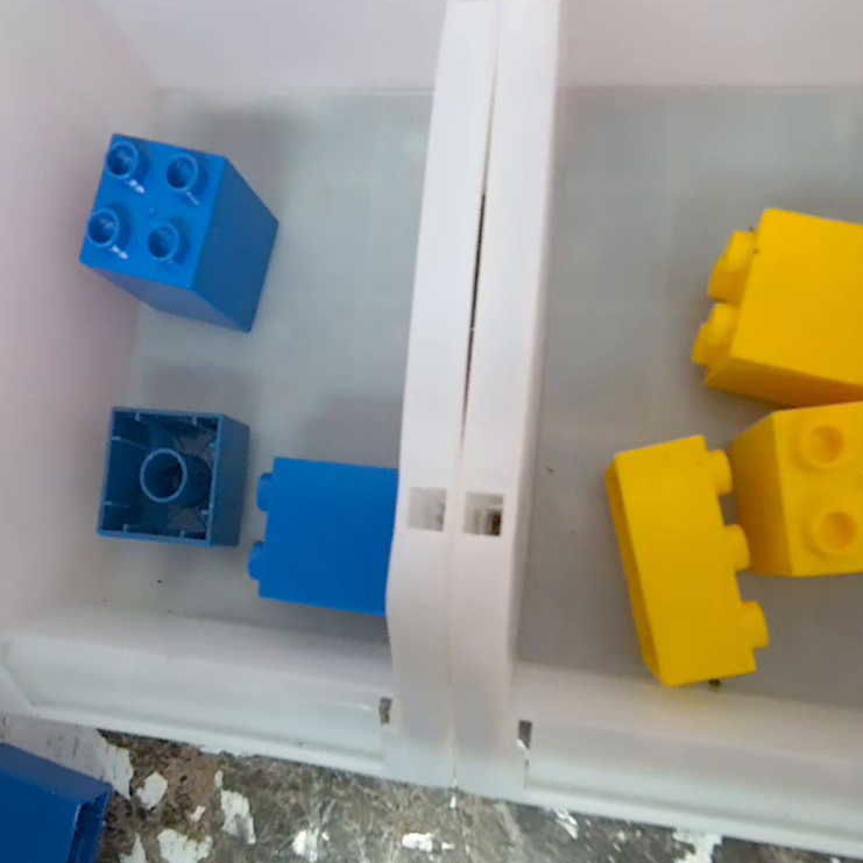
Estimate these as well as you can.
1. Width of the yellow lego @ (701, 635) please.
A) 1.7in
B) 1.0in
B
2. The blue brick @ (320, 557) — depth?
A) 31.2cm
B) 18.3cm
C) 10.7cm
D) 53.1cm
B
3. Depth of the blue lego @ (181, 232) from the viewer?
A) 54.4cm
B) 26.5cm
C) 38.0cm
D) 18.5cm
D
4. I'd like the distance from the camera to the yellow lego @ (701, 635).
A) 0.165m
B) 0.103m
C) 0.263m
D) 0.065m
A
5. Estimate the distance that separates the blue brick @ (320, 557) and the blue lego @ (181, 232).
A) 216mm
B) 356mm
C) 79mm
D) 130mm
C
